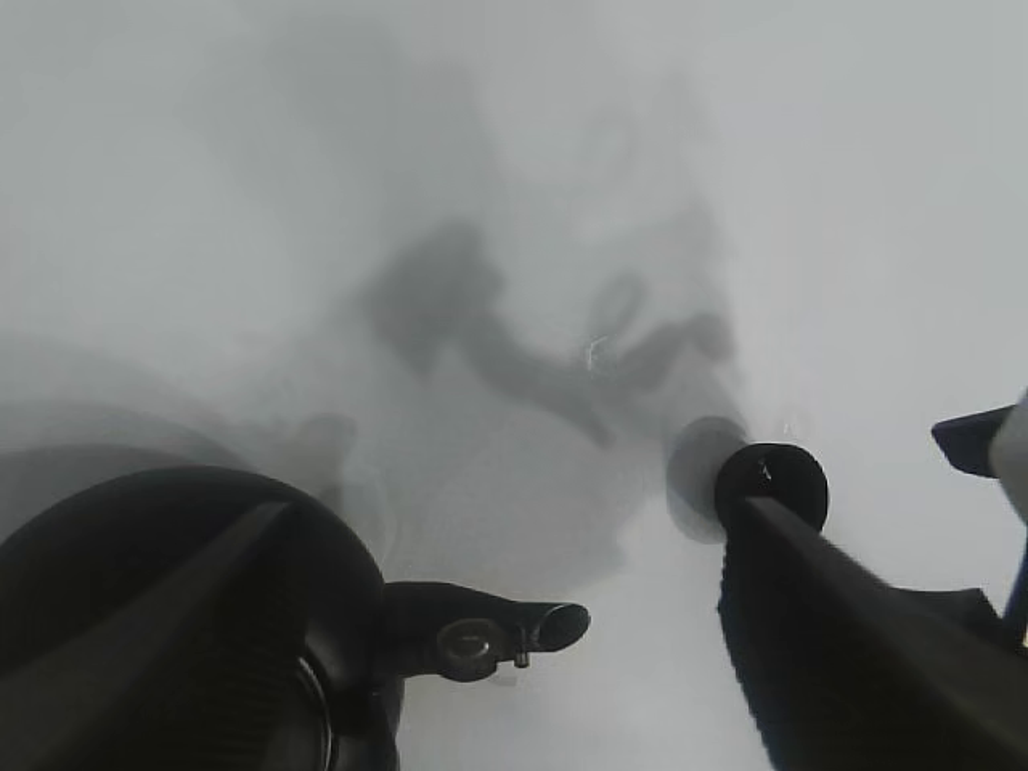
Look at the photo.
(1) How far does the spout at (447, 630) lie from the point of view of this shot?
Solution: approximately 0.260 m
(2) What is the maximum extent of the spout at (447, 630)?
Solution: approximately 0.064 m
